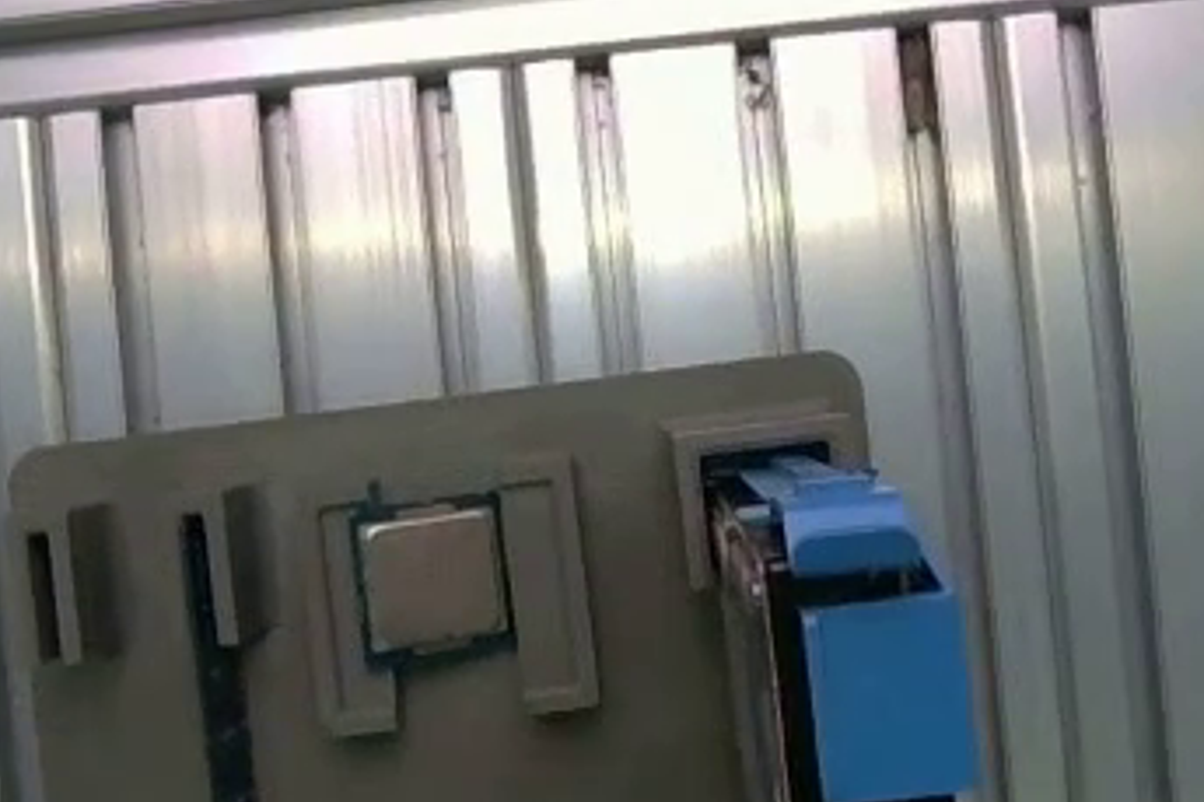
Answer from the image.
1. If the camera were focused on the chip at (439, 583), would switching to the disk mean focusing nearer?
yes
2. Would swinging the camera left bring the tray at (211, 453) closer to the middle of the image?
yes
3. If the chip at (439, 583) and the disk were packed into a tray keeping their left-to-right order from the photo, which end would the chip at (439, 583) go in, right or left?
left
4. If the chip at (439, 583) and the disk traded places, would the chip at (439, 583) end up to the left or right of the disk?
right
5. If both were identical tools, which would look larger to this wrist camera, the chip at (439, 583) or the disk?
the disk
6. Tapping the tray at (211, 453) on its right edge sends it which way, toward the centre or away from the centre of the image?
away from the centre
